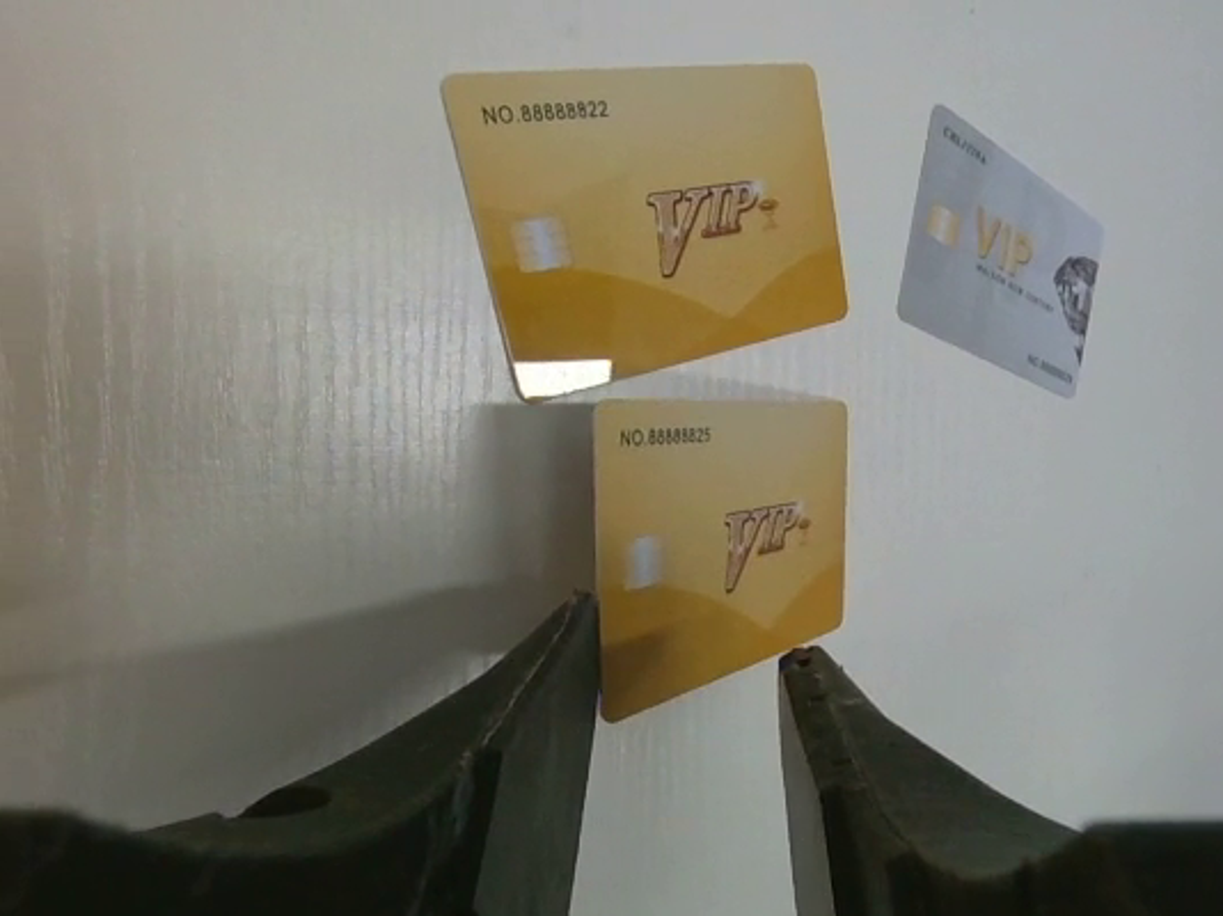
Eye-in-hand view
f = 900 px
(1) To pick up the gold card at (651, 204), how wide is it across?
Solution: It measures about 5.4 centimeters.
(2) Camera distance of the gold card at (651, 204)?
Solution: 16.9 centimeters from the camera.
